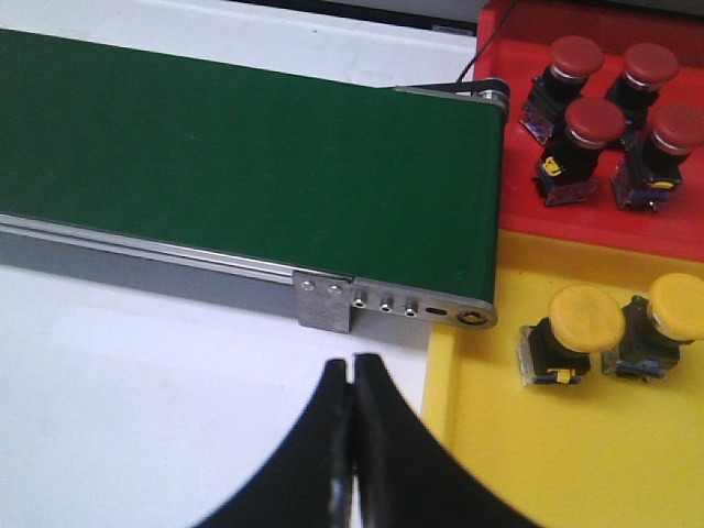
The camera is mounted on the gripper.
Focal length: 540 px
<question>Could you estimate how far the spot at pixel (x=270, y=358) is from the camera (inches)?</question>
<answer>13.6 in</answer>
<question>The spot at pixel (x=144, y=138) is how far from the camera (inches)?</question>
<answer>13.5 in</answer>
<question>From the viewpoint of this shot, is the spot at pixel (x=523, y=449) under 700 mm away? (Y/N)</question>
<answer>Y</answer>
